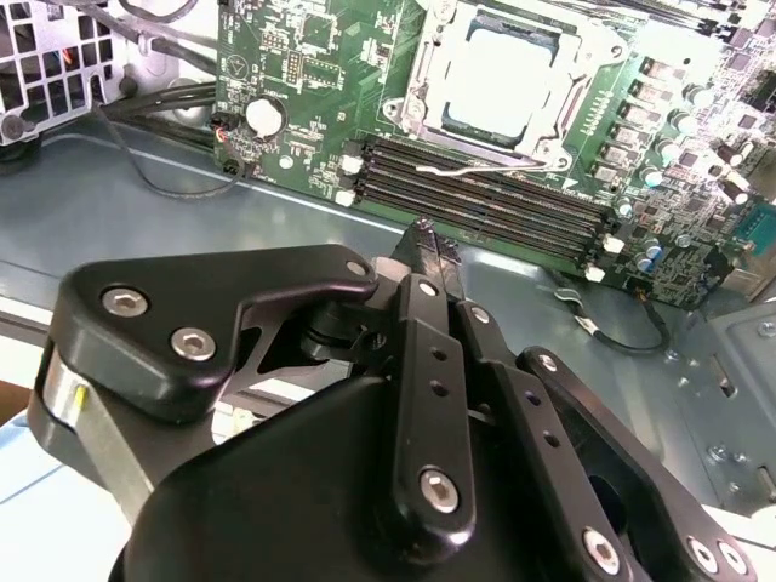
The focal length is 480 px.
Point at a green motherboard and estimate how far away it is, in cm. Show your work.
Location: (572, 136)
Endpoints: (215, 148), (762, 155)
Apparent size = √((762 − 215)² + (155 − 148)²) = 547 px
Real size ≈ 29.0 cm
Distance from the camera = focal length × real size ÷ apparent size = 480 × 29.0 ÷ 547 = 25.4 cm
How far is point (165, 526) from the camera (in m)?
0.052
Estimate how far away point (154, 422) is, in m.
0.069
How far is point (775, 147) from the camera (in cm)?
23.2
